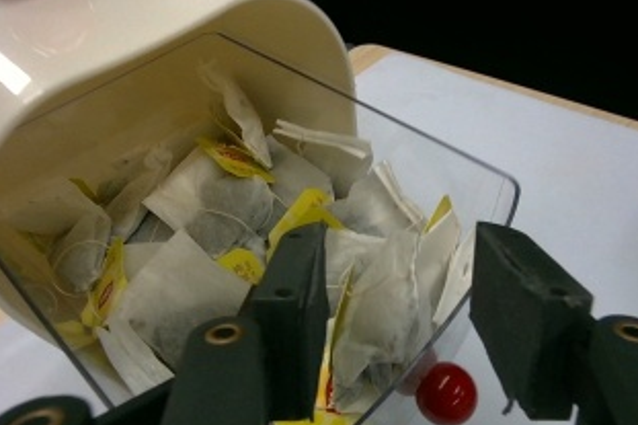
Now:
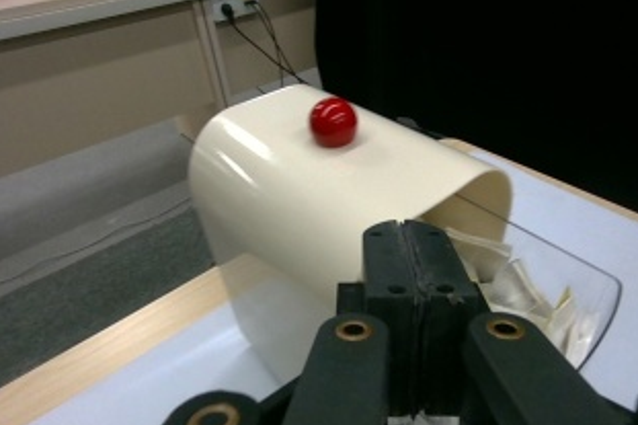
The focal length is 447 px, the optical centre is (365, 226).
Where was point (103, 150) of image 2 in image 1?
hidden
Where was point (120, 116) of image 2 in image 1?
hidden
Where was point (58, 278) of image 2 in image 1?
out of view
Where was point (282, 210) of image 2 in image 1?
out of view
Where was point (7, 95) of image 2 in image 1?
out of view
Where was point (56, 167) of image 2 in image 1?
out of view
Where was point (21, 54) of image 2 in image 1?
out of view
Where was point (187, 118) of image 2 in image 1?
hidden
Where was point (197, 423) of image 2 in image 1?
on the gripper
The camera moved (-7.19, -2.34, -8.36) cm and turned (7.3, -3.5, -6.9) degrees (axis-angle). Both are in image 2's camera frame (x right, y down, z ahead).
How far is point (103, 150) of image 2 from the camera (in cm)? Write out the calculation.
In image 1: hidden, so can't triangulate
Depth ~ 207.6 cm
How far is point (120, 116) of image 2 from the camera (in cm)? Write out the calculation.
In image 1: hidden, so can't triangulate
Depth ~ 144.9 cm
